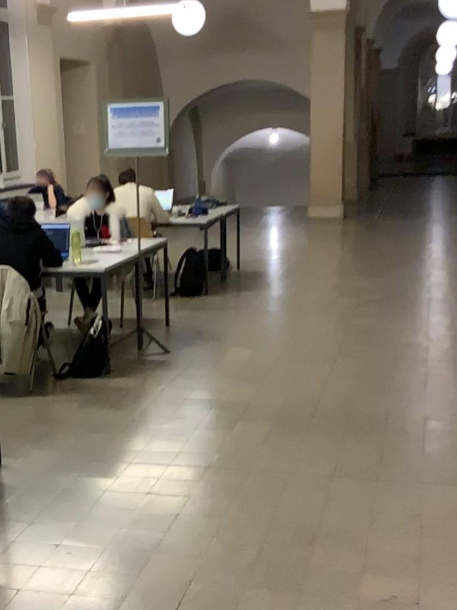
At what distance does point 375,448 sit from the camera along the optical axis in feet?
16.3

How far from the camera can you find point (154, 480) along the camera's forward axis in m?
4.55

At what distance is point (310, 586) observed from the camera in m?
3.50

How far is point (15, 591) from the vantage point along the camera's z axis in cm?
346

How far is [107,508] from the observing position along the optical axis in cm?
423
